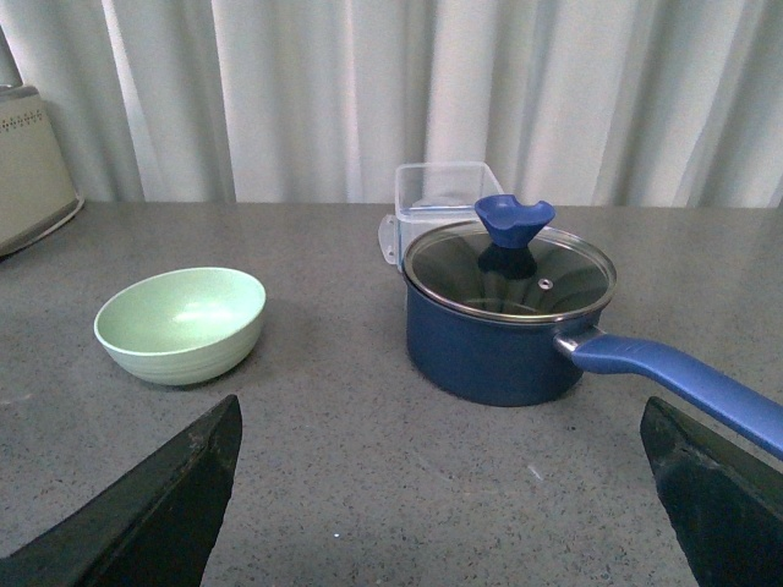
1. Along the gripper's pointing direction, how far is the fingertip plane from the green bowl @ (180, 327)?
A. 19.7 inches
B. 4.5 inches
C. 12.1 inches
D. 7.4 inches
C. 12.1 inches
2. Along the gripper's pointing direction, how far is the fingertip plane from the pot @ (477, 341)?
A. 8.4 inches
B. 5.7 inches
C. 2.6 inches
D. 3.9 inches
A. 8.4 inches
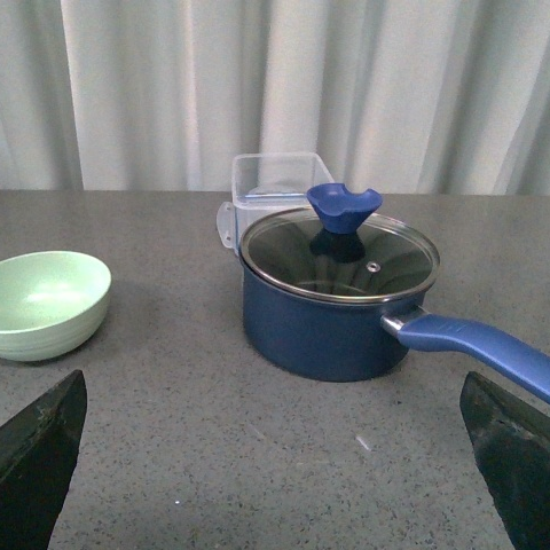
3. Along the gripper's pointing direction, how far is the fingertip plane from the green bowl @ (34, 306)?
A. 30.7 inches
B. 12.2 inches
C. 19.3 inches
B. 12.2 inches
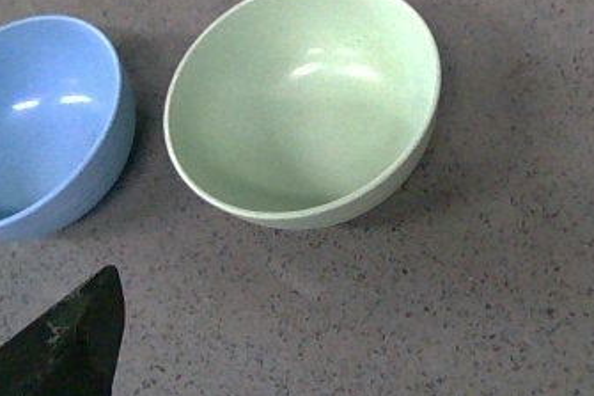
4. Along the gripper's pointing direction, how far is the fingertip plane from the green bowl @ (300, 102)?
A. 17.0 inches
B. 10.5 inches
B. 10.5 inches
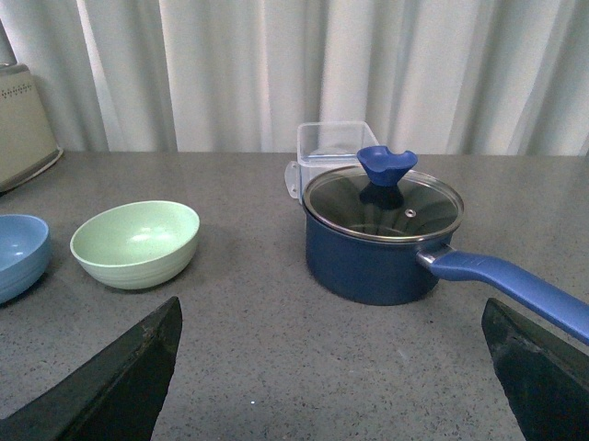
5. Along the gripper's pointing direction, how far is the fingertip plane from the green bowl @ (135, 245)?
A. 18.5 inches
B. 12.1 inches
B. 12.1 inches
